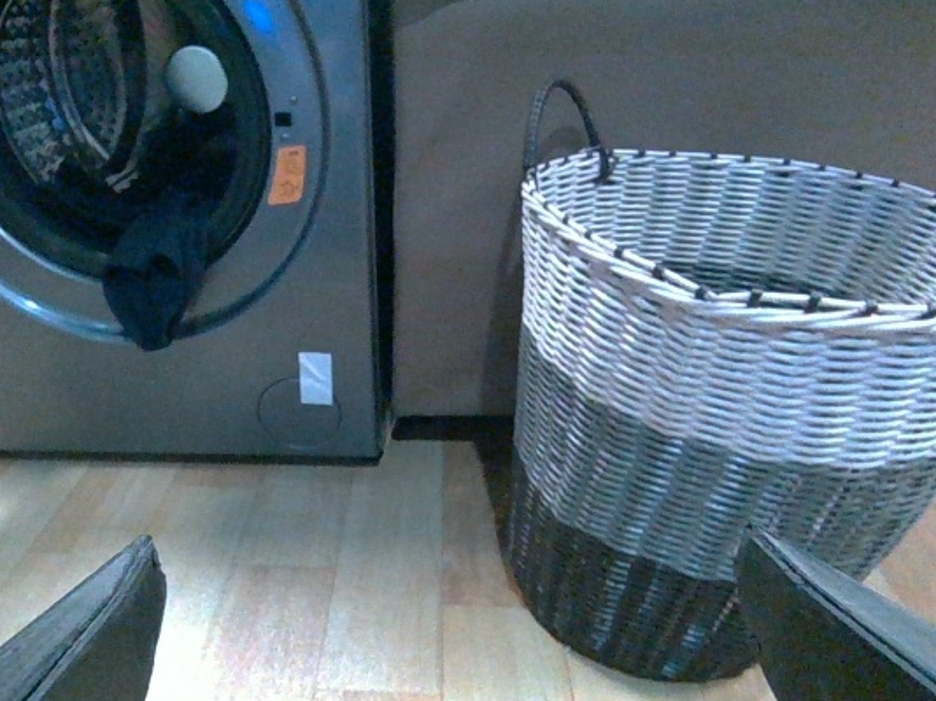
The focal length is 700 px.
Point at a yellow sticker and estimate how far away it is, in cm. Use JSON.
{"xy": [291, 169], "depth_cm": 77.3}
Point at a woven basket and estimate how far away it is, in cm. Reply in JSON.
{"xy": [728, 353], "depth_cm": 48.9}
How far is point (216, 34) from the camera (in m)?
0.721
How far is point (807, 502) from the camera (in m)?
0.529
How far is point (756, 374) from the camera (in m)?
0.490
